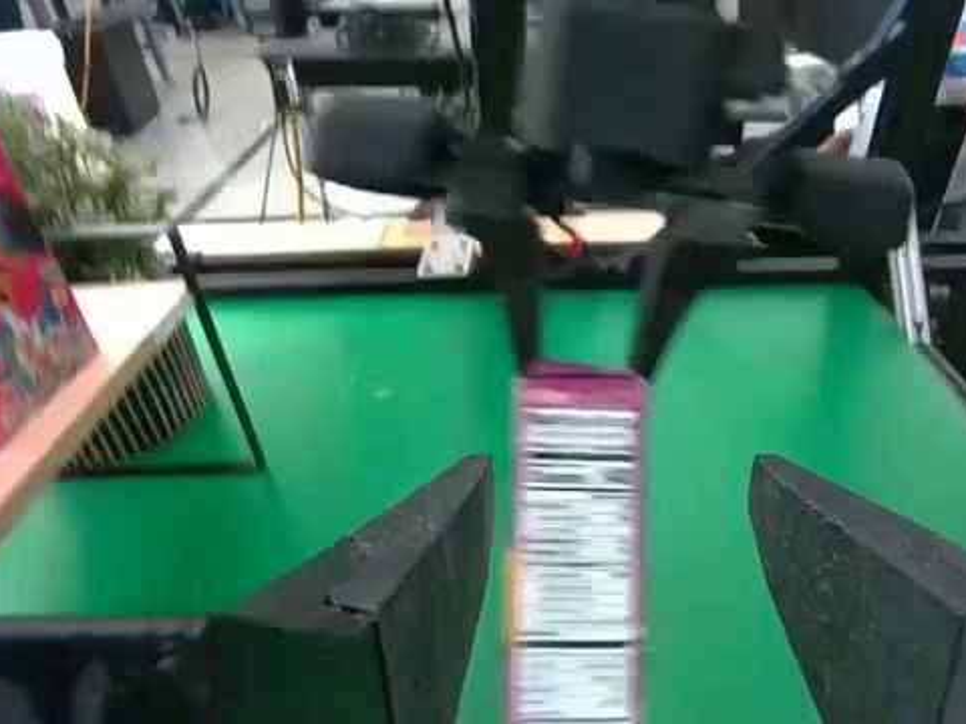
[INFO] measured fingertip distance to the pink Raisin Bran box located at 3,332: 0.274 meters
